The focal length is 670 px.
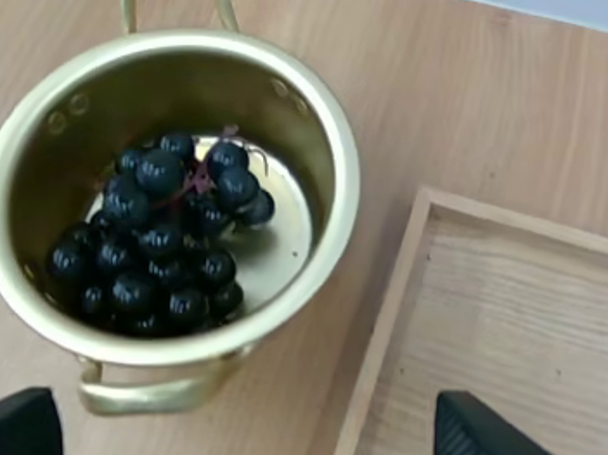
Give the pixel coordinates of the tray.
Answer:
(527, 334)

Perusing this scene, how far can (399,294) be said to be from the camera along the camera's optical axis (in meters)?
0.31

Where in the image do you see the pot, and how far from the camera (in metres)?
(25,182), 0.310 metres

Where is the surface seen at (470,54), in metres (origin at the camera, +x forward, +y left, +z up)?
(0.398, -0.099, 0.103)

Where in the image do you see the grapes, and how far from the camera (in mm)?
(156, 236), 293 mm

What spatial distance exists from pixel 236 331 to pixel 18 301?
89 mm

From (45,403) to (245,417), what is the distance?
0.22m

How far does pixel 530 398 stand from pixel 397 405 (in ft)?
0.20

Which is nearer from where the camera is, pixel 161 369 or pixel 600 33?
pixel 161 369

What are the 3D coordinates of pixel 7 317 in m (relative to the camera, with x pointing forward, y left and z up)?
(0.347, 0.152, -0.046)

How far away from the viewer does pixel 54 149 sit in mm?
327

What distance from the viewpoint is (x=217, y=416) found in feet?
1.05

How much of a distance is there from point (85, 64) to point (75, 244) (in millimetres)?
88

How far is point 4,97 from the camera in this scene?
405 mm

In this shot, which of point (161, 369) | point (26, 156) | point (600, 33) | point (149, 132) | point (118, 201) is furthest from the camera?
point (600, 33)

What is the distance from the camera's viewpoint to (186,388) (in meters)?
0.23

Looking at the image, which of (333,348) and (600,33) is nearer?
(333,348)

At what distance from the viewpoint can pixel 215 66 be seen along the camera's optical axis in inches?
13.14

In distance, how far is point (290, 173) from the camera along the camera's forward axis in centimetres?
36.0

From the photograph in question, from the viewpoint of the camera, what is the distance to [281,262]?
0.34m
